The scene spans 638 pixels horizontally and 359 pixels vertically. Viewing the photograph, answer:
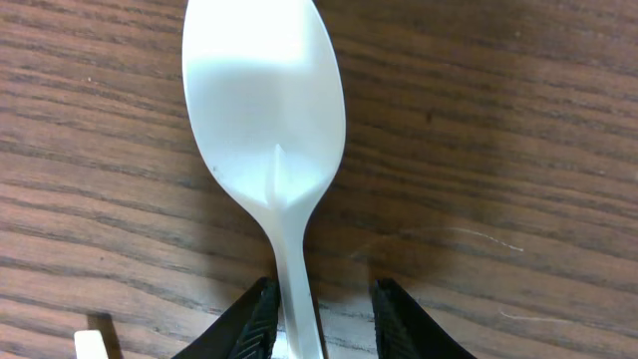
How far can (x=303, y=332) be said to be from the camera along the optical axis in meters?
0.097

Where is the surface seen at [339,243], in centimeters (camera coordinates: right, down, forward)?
(0.5, 1.9, 9.6)

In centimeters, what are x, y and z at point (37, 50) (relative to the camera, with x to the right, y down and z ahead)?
(-7.9, -3.6, 8.9)

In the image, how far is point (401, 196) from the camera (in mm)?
92

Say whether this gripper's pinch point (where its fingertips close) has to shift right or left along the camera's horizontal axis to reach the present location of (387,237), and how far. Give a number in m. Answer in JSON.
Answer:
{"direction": "right", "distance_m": 0.020}

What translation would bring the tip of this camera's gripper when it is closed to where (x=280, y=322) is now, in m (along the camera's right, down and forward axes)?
(-0.012, 0.011, 0.006)

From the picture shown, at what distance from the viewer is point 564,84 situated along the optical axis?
3.35 inches

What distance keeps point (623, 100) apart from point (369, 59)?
0.224ft

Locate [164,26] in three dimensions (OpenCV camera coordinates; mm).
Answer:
(-42, -41, 87)

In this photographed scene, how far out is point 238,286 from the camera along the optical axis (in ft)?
0.326

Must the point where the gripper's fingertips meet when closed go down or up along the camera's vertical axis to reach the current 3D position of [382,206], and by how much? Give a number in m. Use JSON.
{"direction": "up", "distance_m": 0.026}

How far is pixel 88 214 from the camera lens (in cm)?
9.7

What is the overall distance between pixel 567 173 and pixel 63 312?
160 millimetres

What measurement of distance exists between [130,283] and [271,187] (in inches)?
2.35

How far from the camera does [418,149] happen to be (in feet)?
0.294

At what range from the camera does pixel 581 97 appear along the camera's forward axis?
0.280ft

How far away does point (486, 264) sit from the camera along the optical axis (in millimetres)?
95

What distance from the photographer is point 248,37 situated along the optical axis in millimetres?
72

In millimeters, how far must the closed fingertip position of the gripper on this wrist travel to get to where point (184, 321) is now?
45

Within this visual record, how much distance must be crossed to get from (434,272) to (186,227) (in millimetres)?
75

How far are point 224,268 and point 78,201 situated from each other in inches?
1.91
